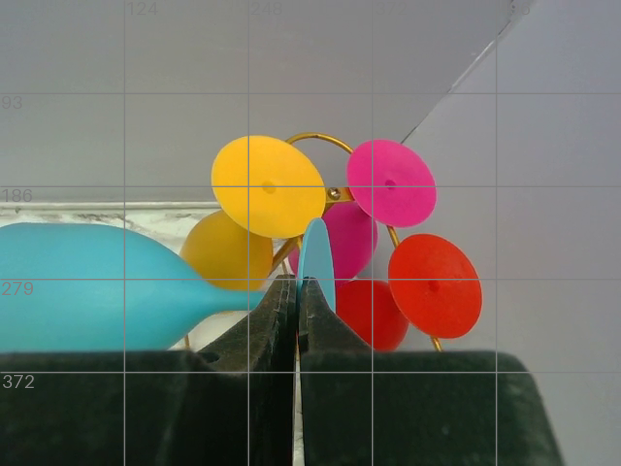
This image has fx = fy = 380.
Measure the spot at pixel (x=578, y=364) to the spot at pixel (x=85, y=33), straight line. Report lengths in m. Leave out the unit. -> 0.538
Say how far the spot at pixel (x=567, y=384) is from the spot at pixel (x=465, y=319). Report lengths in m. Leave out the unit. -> 0.208
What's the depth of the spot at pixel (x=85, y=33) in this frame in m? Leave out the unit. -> 0.317
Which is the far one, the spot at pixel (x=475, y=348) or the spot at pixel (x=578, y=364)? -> spot at pixel (x=475, y=348)
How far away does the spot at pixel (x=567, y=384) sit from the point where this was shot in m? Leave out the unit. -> 0.372
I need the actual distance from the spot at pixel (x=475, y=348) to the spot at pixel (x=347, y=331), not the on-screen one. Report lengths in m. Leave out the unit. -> 0.440
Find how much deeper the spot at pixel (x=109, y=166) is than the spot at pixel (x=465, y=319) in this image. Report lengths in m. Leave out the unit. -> 0.223
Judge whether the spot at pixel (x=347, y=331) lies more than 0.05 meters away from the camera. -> yep
